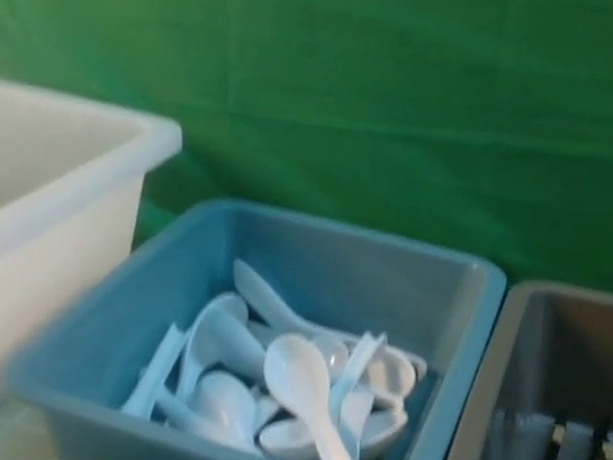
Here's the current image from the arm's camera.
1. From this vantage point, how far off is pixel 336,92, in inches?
27.8 inches.
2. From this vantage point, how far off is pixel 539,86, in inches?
25.8 inches.
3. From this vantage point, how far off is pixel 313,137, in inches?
28.5 inches.
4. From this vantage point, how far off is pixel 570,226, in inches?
26.7 inches.
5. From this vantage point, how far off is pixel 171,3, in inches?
28.7 inches.
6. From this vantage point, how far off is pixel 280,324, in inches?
28.1 inches.
